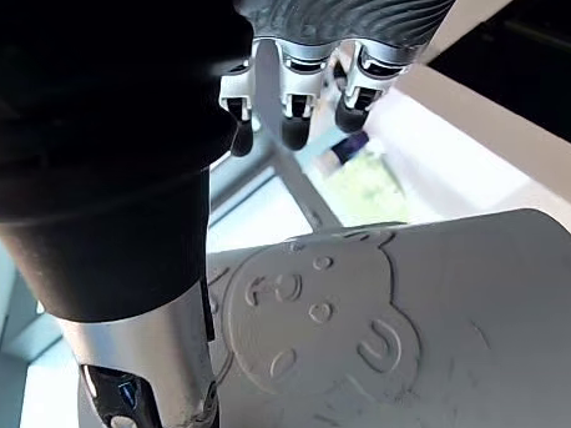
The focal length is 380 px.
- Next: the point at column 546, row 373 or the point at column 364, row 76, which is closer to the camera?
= point at column 546, row 373
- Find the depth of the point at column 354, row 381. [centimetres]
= 9.1
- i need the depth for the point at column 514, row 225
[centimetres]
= 9.9
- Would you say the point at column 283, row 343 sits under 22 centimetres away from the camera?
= Yes.
